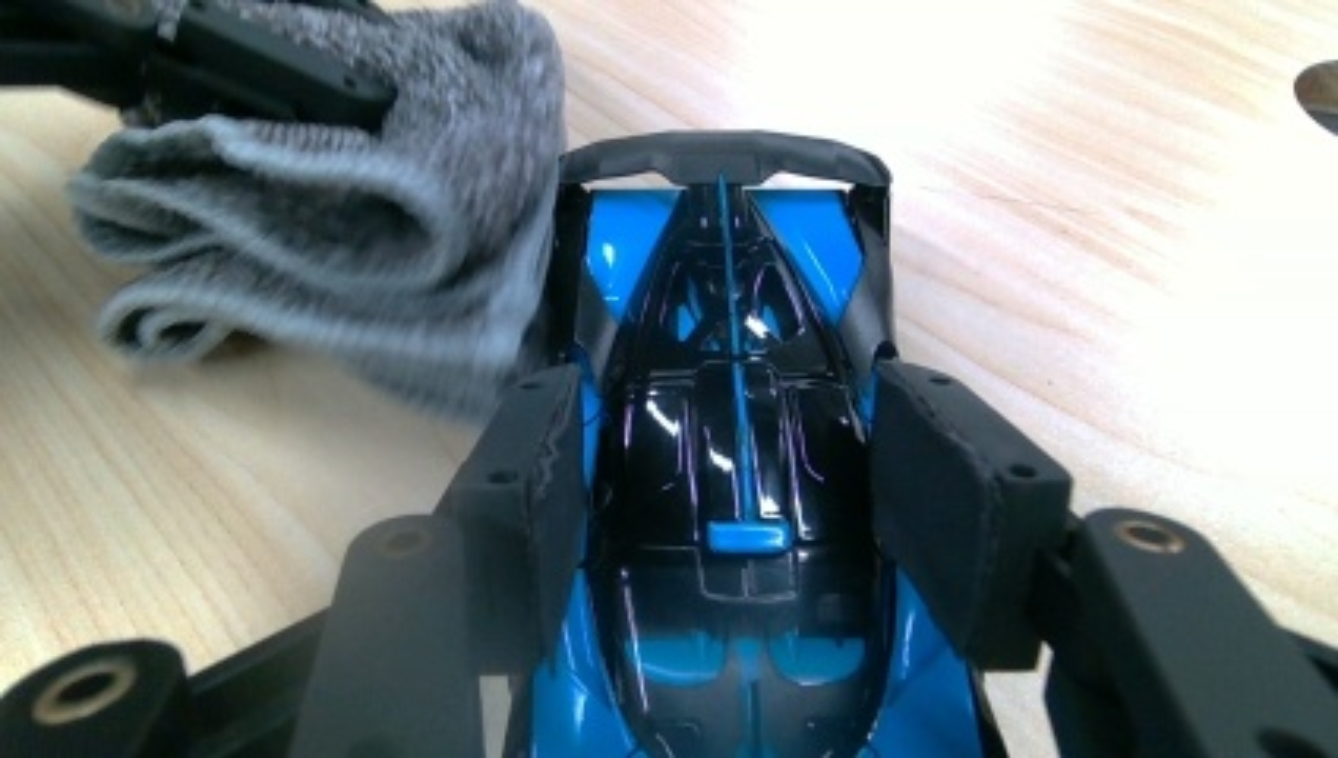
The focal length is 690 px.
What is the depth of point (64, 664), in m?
0.050
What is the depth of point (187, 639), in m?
0.120
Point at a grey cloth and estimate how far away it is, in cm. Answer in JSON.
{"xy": [336, 241], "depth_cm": 12.6}
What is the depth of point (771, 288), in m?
0.107
